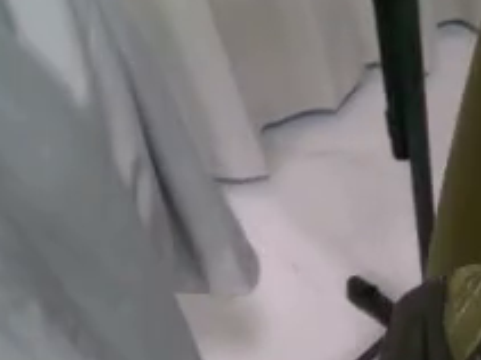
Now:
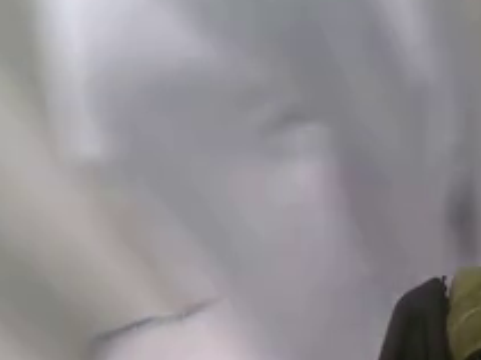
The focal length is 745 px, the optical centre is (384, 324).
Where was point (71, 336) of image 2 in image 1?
out of view
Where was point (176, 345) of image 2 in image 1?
out of view
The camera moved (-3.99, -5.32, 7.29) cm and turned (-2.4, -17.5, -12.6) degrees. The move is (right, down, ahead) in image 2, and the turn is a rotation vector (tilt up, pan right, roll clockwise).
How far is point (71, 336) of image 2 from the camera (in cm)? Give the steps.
Same point in image 1: out of view, so can't triangulate
Depth by eye ~ 134.5 cm
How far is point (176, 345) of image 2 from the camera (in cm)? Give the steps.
Same point in image 1: out of view, so can't triangulate
Depth by eye ~ 138.7 cm
